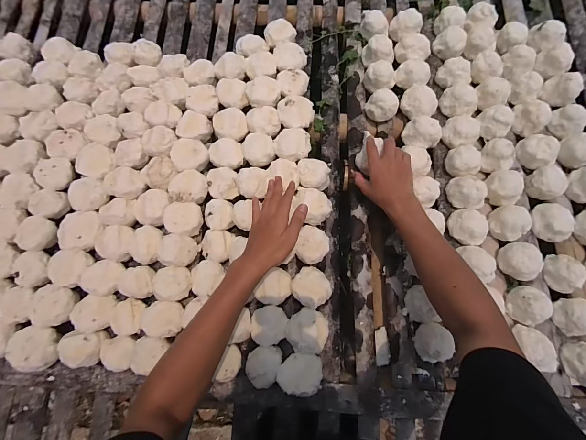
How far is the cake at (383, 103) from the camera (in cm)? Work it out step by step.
Edge pixels: (364, 105), (398, 105)
True span ≈ 7.7 cm
Apparent span = 398 - 364 = 34 px
Focal length ≈ 300 px
Distance from the camera = focal length · true span / apparent span = 300 · 7.7 / 34 = 67.9 cm
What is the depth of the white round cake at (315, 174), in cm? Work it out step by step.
Edge pixels: (297, 170), (330, 170)
True span ≈ 7.0 cm
Apparent span = 330 - 297 = 33 px
Distance from the camera = focal length · true span / apparent span = 300 · 7.0 / 33 = 63.6 cm
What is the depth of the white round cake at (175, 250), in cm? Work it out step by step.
Edge pixels: (158, 250), (198, 250)
True span ≈ 8.0 cm
Apparent span = 198 - 158 = 40 px
Distance from the camera = focal length · true span / apparent span = 300 · 8.0 / 40 = 60.0 cm
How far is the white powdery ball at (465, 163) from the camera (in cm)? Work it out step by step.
Edge pixels: (444, 161), (481, 161)
True span ≈ 7.9 cm
Apparent span = 481 - 444 = 37 px
Distance from the camera = focal length · true span / apparent span = 300 · 7.9 / 37 = 64.1 cm
